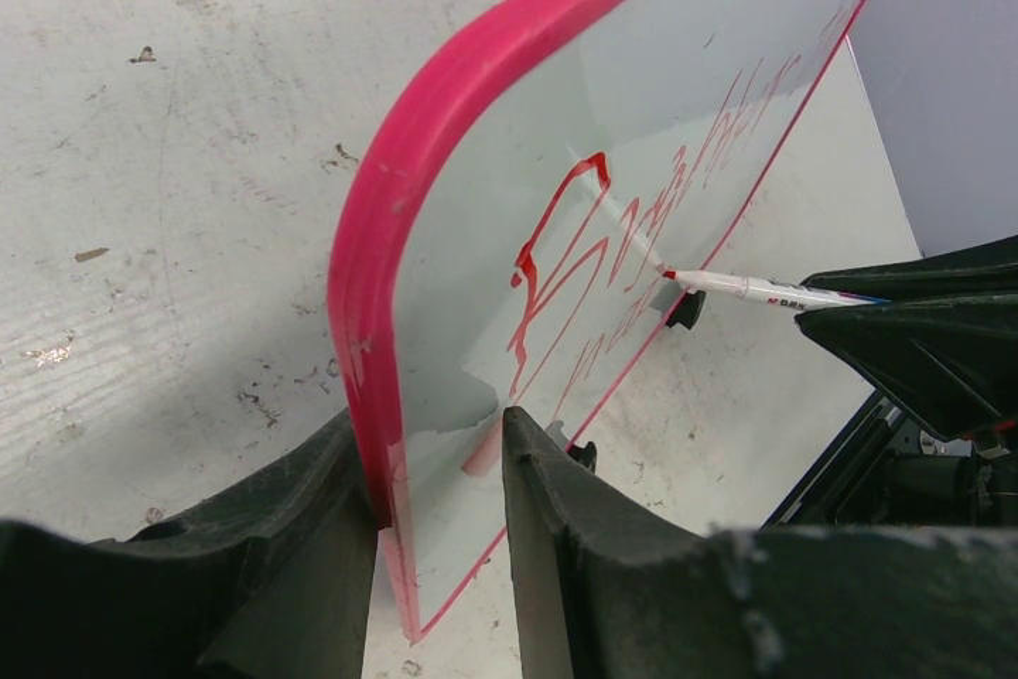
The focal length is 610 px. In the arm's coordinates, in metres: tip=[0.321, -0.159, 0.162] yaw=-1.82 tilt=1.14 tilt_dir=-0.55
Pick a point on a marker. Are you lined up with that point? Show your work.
Marker: pixel (799, 297)
Spot straight below the gripper: (273, 429)
Gap right in the image ≈ 0.163 m
Gap up in the image ≈ 0.052 m
Image right, in the arm's axes = (cos(yaw), sin(yaw)) = (cos(-1.82), sin(-1.82)) = (-0.247, -0.969)
Image up, in the arm's axes = (-sin(yaw), cos(yaw)) = (0.969, -0.247)
Move = gap right · image right + gap up · image up = 0.163 · (-0.247, -0.969) + 0.052 · (0.969, -0.247) = (0.010, -0.171) m
Goal = tip + move = (0.321, -0.159) + (0.010, -0.171) = (0.331, -0.330) m
Distance to move = √(0.010² + (-0.171)²) = 0.171 m
Lined up (within 0.02 m)? 0.171 ≥ 0.02, so no
